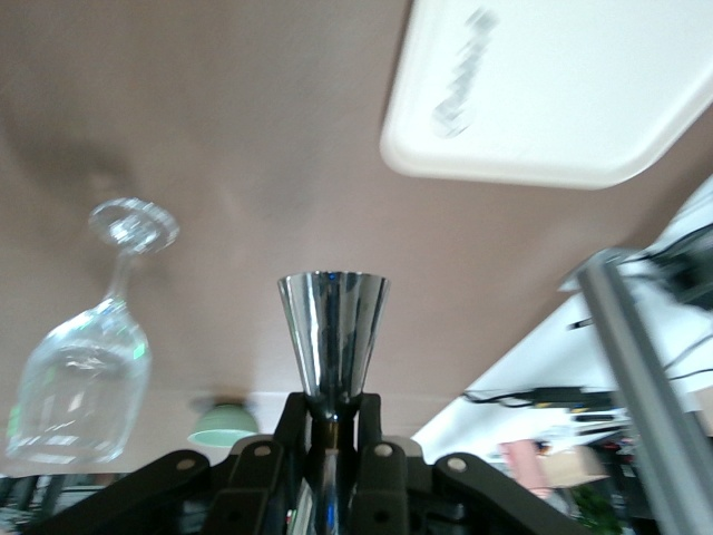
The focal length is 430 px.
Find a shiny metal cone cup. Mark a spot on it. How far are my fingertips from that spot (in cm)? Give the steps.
Where the fingertips would meet: pixel (333, 435), depth: about 16.4 cm
Shiny metal cone cup: pixel (332, 307), depth: about 14.0 cm
Forward = object depth - fingertip depth = 14.0 - 16.4 = -2.4 cm
Right of the fingertips: about 0.1 cm
Down from the fingertips: about -5.1 cm
Straight-line distance = sqrt(forward^2 + right^2 + down^2) = sqrt((-2.4)^2 + 0.1^2 + (-5.1)^2) = 5.6 cm
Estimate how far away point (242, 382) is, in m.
0.74
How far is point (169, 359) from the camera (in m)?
0.64
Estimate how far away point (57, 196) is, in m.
0.36
